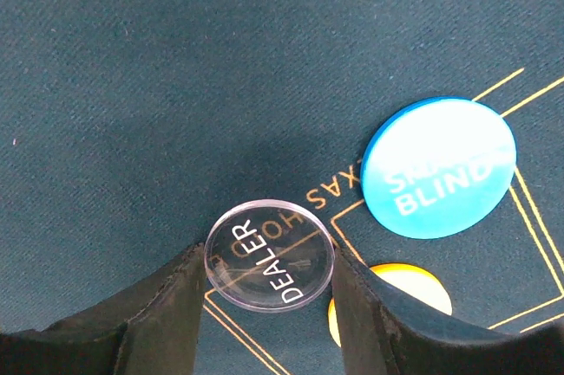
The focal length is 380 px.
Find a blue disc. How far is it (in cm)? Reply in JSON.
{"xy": [438, 168], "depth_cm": 12.4}
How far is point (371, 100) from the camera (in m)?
0.12
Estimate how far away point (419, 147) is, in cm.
12.1
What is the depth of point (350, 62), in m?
0.11
